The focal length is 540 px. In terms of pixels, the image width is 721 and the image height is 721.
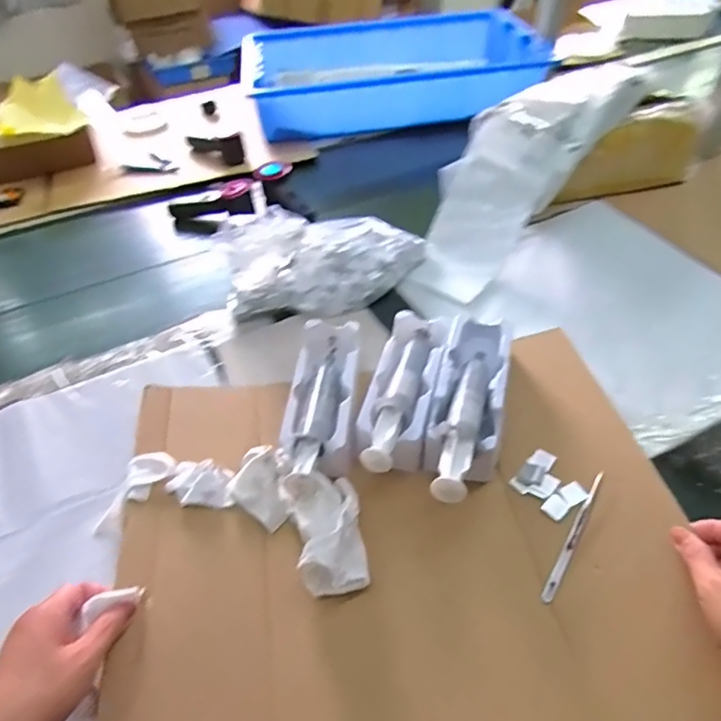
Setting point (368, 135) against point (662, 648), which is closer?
point (662, 648)

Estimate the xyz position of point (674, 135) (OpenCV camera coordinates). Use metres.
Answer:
(0.512, -0.367, 0.879)

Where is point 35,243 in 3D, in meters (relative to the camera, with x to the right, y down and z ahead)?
(-0.573, -0.207, 0.948)

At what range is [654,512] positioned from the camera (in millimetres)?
488

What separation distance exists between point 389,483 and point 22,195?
961 millimetres

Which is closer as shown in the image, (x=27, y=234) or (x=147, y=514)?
(x=147, y=514)

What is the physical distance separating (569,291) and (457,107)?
56.1 centimetres

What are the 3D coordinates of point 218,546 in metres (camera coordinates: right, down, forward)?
(-0.132, 0.172, 0.497)

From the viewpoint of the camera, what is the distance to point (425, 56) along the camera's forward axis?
4.535ft

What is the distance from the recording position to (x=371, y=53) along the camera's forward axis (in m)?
1.39

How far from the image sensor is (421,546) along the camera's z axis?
0.51m

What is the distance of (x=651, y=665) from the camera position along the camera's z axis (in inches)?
16.39

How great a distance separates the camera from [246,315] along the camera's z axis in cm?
72.3

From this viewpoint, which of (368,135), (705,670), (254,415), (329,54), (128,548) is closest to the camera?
(705,670)

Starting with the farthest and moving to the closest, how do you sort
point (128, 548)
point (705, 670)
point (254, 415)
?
point (254, 415) → point (128, 548) → point (705, 670)

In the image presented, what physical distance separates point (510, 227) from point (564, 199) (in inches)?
7.31

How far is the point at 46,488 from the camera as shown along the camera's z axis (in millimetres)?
561

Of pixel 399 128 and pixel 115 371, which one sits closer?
pixel 115 371

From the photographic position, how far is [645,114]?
0.86 metres

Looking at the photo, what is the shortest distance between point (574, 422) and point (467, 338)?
0.15 metres

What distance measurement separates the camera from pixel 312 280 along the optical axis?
745 millimetres

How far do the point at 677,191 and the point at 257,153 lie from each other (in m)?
0.78

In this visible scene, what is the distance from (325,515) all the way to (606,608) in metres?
0.25
